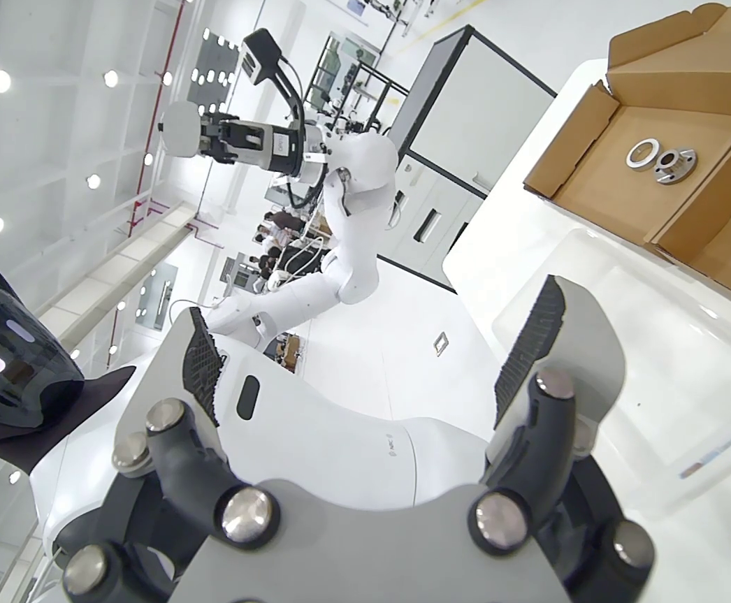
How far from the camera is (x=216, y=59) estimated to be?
496.2 cm

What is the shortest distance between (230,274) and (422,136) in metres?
5.678

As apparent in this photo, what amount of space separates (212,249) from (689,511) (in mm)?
6470

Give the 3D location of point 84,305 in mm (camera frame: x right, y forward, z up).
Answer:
(-3917, 4637, -69)

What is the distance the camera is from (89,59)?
3.532 metres

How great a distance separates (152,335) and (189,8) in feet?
16.811

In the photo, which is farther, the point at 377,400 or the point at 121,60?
the point at 121,60

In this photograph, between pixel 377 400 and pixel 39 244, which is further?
pixel 39 244

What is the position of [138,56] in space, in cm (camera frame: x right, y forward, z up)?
(-294.6, 411.7, 314.8)

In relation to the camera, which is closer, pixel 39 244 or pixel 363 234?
pixel 363 234

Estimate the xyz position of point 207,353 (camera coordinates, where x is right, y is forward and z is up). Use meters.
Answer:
(-0.053, 0.113, -0.018)

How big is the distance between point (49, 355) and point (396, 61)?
5831mm

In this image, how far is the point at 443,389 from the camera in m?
2.333

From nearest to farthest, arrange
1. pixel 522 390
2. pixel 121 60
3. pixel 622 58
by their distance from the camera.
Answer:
pixel 522 390
pixel 622 58
pixel 121 60

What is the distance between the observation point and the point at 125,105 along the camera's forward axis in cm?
432.6

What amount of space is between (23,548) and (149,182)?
17.903 ft

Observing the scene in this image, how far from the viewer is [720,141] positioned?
381 mm

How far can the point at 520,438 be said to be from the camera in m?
0.068

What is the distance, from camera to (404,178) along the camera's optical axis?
0.993 m

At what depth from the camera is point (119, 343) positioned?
5.782m

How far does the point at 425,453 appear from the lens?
51.1cm

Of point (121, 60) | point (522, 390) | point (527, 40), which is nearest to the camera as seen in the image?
point (522, 390)

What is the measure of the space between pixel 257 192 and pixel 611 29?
205.21 inches
